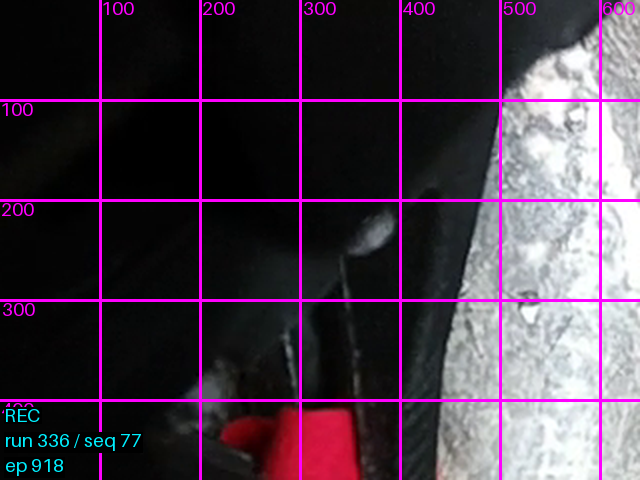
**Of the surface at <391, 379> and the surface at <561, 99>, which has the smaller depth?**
The surface at <391, 379>

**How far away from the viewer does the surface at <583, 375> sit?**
12.1 cm

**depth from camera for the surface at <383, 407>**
8.3 cm

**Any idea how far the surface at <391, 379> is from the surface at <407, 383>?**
0.2 cm

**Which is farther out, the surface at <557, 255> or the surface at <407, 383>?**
The surface at <557, 255>

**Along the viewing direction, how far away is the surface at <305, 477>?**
8.7 cm

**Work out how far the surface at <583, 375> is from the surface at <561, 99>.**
5.5 cm

